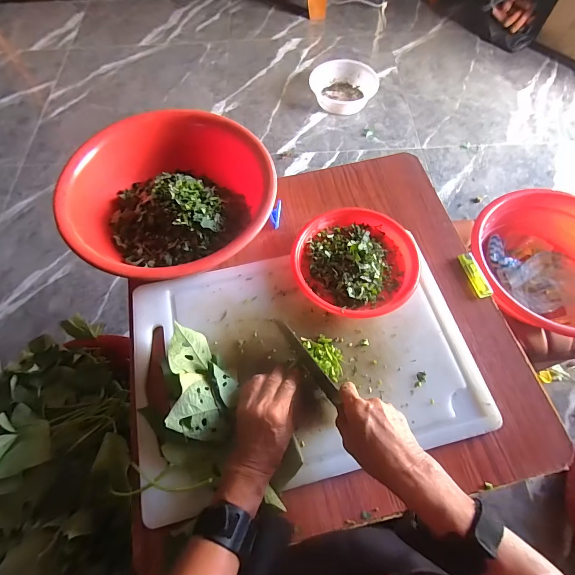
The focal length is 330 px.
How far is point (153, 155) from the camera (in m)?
0.515
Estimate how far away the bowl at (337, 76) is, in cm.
148.3
